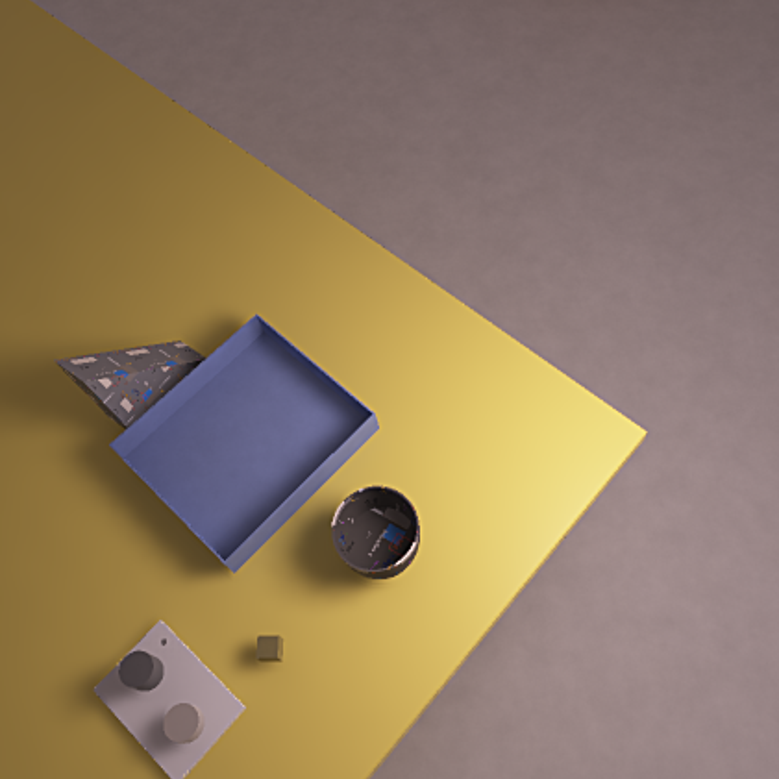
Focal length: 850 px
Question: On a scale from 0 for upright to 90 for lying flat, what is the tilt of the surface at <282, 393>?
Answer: about 90°

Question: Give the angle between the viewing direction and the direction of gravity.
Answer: about 27°

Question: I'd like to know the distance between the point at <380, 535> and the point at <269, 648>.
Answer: about 180 mm

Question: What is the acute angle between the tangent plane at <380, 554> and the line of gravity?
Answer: about 90°

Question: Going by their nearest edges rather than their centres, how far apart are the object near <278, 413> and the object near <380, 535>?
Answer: about 58 mm

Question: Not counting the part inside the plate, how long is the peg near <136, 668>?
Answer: about 35 mm

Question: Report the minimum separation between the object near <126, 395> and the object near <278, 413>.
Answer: about 8 mm

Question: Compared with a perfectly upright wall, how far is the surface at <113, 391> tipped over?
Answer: about 0°

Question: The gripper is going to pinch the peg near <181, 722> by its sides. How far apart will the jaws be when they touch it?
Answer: about 39 mm

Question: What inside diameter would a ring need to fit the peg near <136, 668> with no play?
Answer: about 39 mm

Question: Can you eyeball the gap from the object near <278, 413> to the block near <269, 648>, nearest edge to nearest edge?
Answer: about 88 mm

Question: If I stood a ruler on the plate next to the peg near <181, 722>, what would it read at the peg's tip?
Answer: about 21 mm

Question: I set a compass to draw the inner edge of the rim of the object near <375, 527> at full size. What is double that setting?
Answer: about 97 mm

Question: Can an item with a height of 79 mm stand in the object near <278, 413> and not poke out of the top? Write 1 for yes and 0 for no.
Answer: 0

